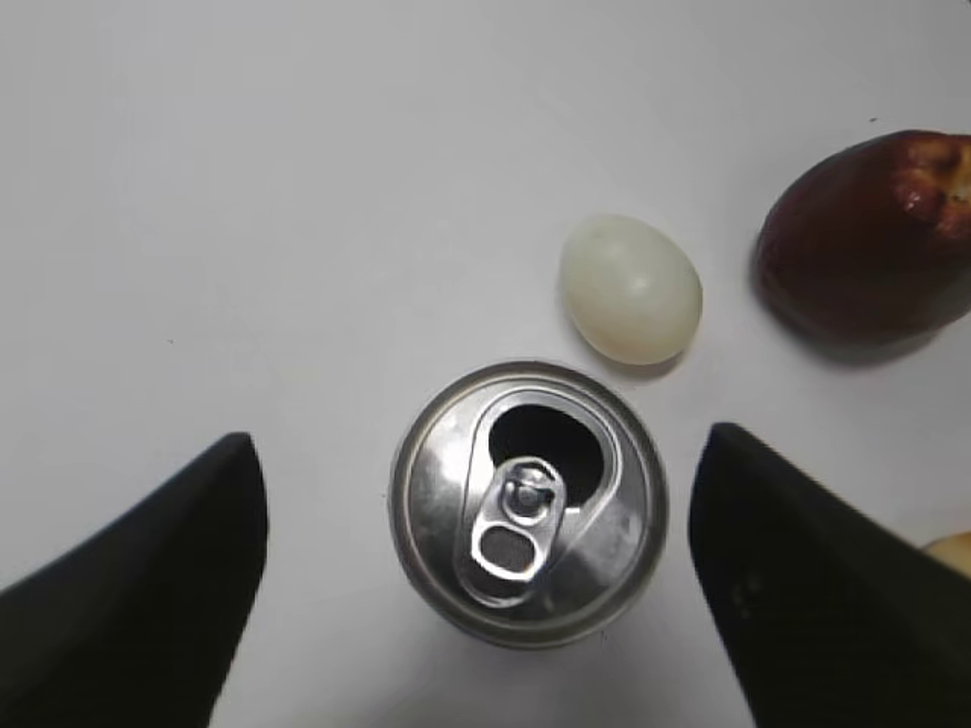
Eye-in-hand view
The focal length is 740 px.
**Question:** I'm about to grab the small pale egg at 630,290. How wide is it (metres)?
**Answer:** 0.052

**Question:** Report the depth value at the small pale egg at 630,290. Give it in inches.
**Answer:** 9.0

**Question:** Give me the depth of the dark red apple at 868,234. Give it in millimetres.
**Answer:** 211

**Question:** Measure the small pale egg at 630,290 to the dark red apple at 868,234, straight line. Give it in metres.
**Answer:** 0.067

